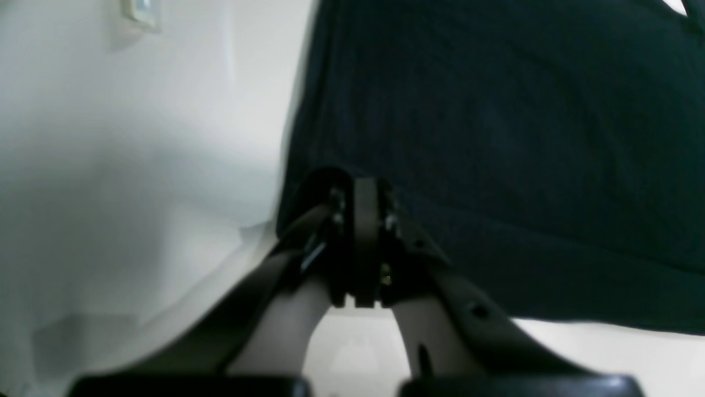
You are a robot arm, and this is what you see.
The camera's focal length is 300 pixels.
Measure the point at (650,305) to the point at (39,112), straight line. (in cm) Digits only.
42.8
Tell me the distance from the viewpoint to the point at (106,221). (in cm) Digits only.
16.3
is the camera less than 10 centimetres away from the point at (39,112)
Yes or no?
no
